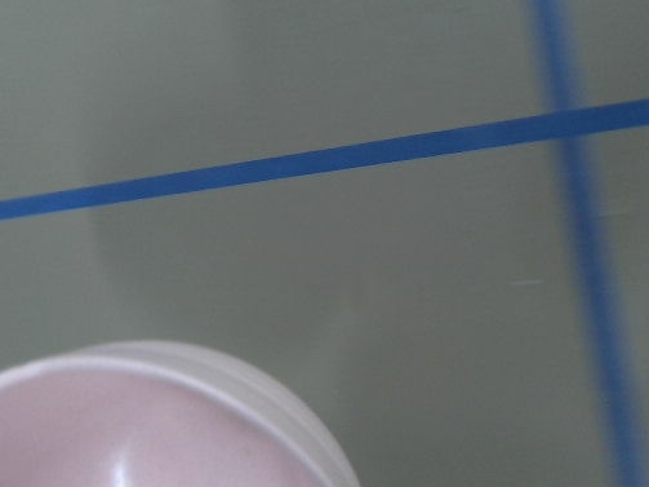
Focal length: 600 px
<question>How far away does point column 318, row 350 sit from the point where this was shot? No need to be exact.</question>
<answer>27 cm.</answer>
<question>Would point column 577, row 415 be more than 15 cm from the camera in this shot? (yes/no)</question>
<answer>Yes.</answer>
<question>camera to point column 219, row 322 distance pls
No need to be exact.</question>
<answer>28 cm.</answer>
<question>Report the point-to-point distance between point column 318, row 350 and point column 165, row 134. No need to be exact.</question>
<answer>12 cm.</answer>
